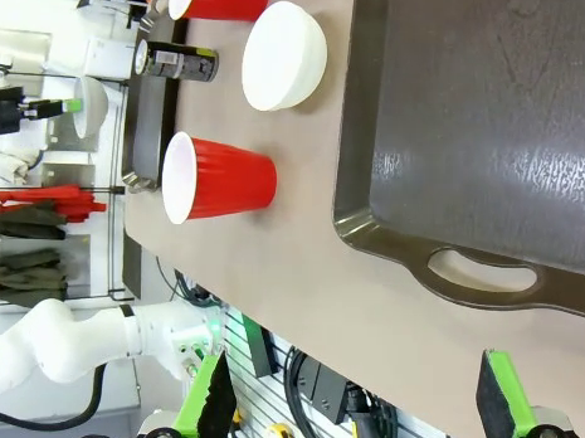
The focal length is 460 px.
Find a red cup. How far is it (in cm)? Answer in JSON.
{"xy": [211, 179], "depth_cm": 44.2}
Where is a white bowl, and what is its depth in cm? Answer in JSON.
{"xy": [284, 61], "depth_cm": 41.0}
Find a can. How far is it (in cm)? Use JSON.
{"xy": [159, 59], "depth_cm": 57.2}
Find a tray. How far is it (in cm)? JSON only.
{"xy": [527, 116], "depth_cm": 27.7}
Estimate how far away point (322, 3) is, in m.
0.44
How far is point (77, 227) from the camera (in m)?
3.45
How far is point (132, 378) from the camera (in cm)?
418.4
